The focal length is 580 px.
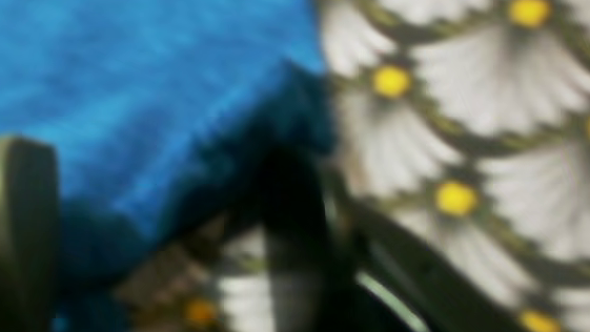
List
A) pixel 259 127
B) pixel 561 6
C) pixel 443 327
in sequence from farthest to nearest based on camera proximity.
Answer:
1. pixel 561 6
2. pixel 259 127
3. pixel 443 327

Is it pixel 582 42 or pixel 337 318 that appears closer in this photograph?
pixel 337 318

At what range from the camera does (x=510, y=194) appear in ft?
0.395

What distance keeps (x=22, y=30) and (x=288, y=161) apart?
0.085 meters

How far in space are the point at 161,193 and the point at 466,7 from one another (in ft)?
0.240

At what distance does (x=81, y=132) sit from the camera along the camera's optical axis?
0.431 feet

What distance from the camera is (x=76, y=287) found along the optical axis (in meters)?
0.117

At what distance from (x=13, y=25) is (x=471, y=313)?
126mm

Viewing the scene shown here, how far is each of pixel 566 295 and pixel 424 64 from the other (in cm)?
5.2

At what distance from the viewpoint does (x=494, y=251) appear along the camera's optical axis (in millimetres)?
117

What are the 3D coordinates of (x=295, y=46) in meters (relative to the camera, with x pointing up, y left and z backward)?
(0.026, 0.001, -0.135)

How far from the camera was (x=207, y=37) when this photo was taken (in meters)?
0.138

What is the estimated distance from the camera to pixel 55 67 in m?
0.138

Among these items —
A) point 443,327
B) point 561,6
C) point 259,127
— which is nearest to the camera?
point 443,327

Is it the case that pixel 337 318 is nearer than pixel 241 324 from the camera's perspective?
Yes

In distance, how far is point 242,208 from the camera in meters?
0.122

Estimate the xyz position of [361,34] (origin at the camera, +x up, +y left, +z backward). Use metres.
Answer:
(0.028, -0.013, -0.134)

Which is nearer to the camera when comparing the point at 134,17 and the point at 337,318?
the point at 337,318

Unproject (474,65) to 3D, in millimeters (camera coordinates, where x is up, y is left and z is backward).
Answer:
(19, -34, -129)

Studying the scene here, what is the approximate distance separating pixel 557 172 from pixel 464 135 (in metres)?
0.017

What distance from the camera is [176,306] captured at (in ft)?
0.395

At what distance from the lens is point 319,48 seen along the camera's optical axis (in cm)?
13.4

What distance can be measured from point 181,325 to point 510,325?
6.8cm
